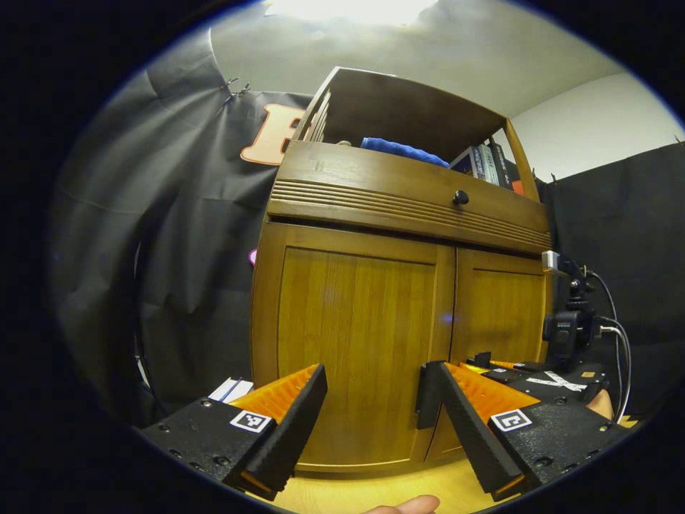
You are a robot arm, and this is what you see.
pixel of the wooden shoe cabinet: (x=397, y=285)
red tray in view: NO
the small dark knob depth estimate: 300 mm
